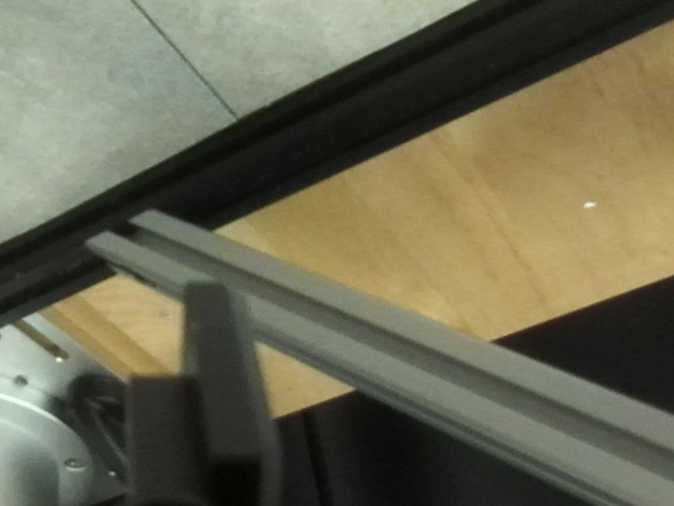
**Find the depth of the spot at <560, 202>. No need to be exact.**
In camera coordinates, the spot at <560, 202> has a depth of 40cm.

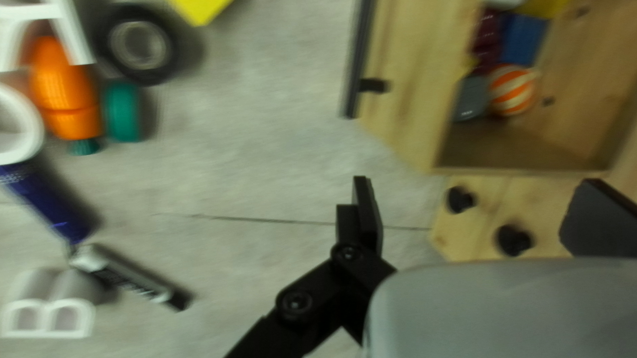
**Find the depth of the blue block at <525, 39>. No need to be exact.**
In camera coordinates, the blue block at <525, 39> has a depth of 32cm.

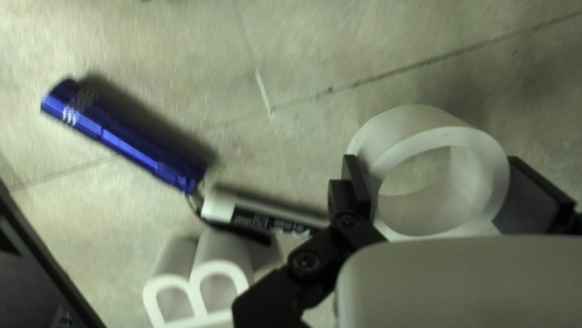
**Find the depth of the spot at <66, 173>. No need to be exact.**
In camera coordinates, the spot at <66, 173> has a depth of 20cm.

